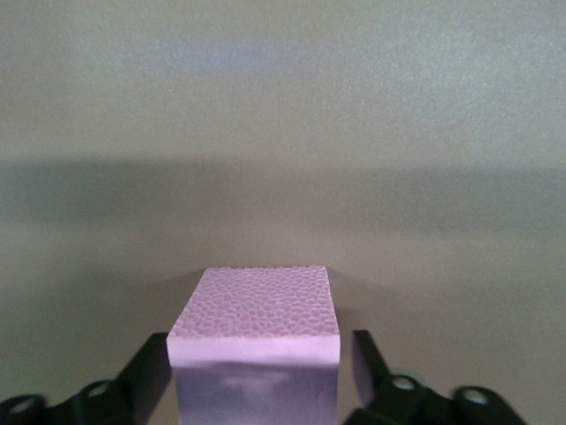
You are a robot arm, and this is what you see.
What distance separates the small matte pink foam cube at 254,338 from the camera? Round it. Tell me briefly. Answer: 5 inches.
